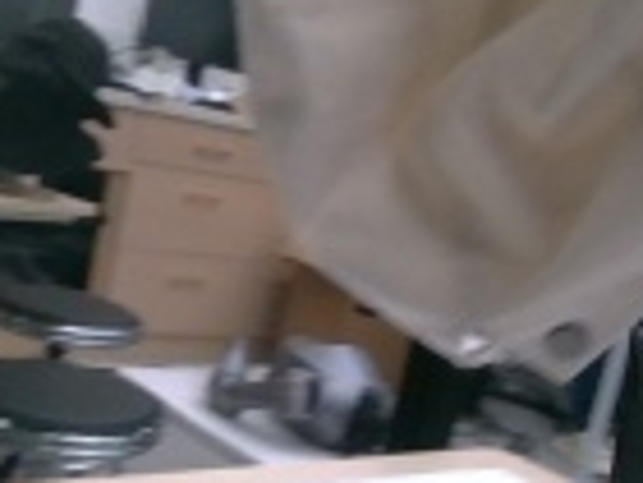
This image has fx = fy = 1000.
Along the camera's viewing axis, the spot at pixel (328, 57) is 34 cm out.
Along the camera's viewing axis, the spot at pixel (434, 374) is 166 cm out.
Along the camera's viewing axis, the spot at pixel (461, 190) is 34 cm out.
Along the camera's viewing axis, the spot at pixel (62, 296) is 202 cm out.
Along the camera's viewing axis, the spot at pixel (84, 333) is 178 cm out.
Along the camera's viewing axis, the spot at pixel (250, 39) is 34 cm out.
